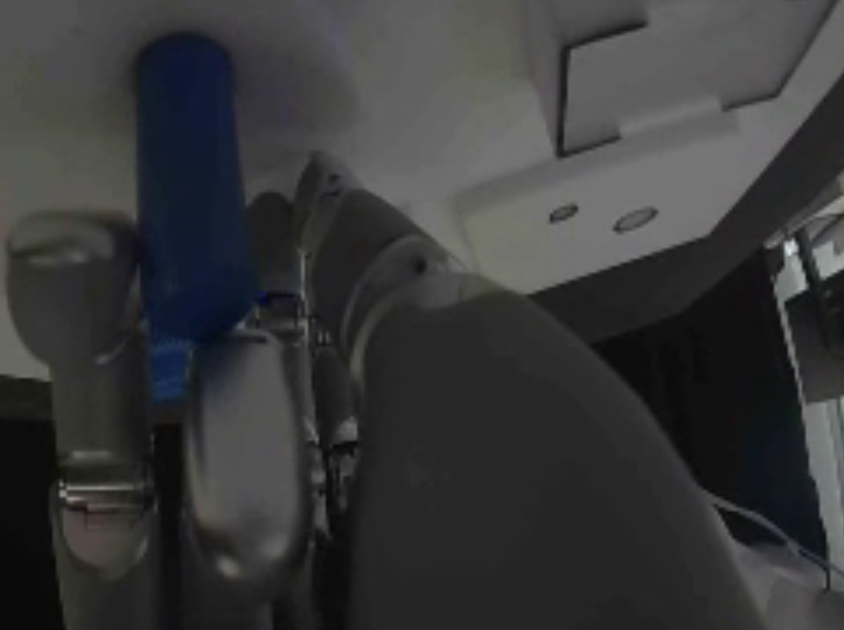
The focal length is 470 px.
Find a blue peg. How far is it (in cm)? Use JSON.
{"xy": [183, 183], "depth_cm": 5.9}
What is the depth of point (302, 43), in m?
0.072
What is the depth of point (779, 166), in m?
0.208
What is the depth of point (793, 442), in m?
1.163
